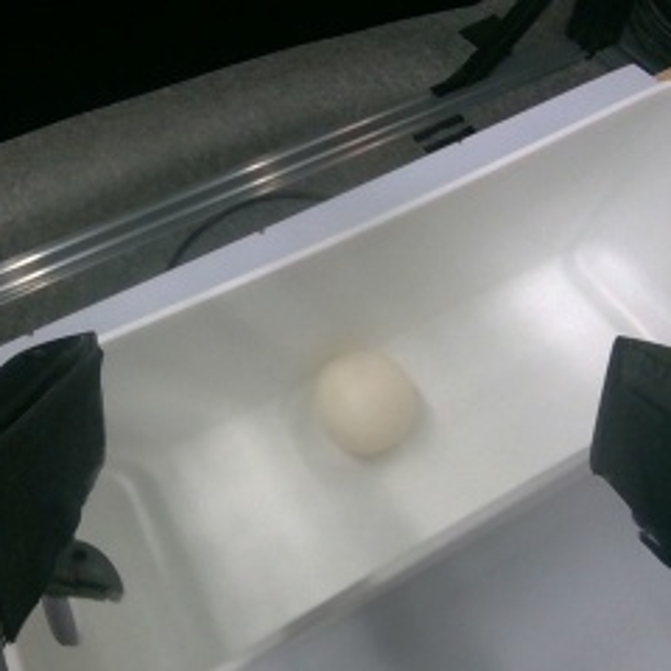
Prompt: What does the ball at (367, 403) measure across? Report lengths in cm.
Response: I'd put it at 4.5 centimeters.

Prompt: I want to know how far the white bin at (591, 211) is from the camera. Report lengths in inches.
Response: Depth: 10.5 inches.

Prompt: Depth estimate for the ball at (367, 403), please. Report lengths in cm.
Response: Depth: 25.7 centimeters.

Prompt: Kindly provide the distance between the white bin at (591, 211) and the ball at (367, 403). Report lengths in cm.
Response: About 13.0 centimeters.

